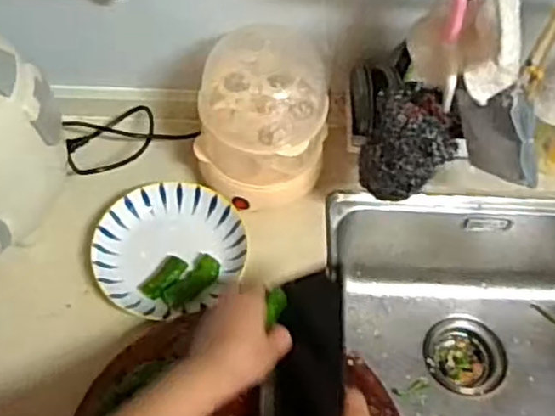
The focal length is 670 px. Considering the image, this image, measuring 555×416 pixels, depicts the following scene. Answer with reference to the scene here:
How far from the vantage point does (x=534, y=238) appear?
952 millimetres

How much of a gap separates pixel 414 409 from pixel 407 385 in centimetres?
3.2

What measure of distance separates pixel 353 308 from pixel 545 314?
275 mm

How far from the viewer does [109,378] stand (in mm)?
648

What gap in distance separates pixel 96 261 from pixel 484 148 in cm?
43.7

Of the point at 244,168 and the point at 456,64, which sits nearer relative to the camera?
the point at 456,64

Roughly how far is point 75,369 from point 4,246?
0.502 ft

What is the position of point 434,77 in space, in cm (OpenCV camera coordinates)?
(14.9, -12.4, 64.5)

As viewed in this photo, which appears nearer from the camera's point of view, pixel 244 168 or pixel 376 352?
pixel 244 168

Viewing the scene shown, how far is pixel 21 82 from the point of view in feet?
2.123

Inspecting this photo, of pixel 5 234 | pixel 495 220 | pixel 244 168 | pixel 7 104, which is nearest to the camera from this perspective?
pixel 7 104

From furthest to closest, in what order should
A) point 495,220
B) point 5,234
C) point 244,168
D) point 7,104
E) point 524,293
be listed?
point 524,293 > point 495,220 > point 244,168 > point 5,234 > point 7,104

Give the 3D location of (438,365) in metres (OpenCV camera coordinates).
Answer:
(0.228, 0.223, 0.965)

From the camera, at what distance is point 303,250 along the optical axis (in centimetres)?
78.4

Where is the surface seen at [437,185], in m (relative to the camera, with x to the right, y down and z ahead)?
(0.203, -0.029, 0.870)

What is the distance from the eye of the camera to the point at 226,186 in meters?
0.782

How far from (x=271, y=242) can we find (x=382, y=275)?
0.268 meters

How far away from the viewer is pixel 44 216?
0.749m

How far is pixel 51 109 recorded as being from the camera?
689mm

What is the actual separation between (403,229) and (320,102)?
295mm

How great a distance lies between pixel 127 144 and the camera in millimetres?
832

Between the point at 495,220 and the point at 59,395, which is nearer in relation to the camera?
the point at 59,395

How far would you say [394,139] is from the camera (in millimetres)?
665
